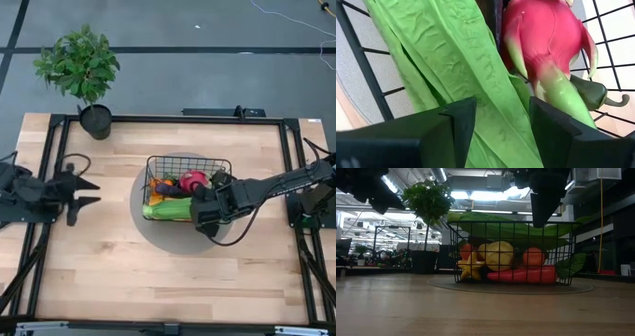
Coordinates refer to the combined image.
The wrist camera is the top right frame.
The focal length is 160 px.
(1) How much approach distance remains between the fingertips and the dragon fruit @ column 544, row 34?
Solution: Around 6.0 centimeters to go.
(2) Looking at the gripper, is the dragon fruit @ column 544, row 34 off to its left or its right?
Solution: Right, judging by the image.
